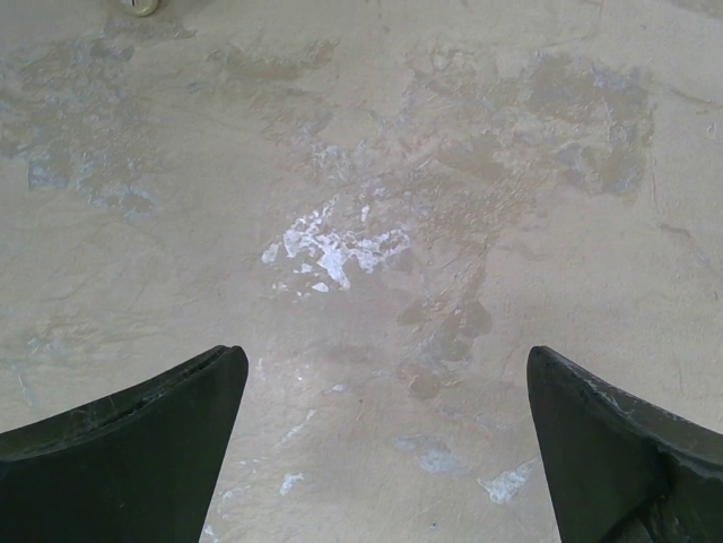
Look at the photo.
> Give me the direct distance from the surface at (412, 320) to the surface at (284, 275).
7.2 centimetres
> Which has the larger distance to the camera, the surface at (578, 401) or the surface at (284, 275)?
the surface at (284, 275)
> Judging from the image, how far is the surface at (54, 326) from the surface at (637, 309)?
30.8 centimetres
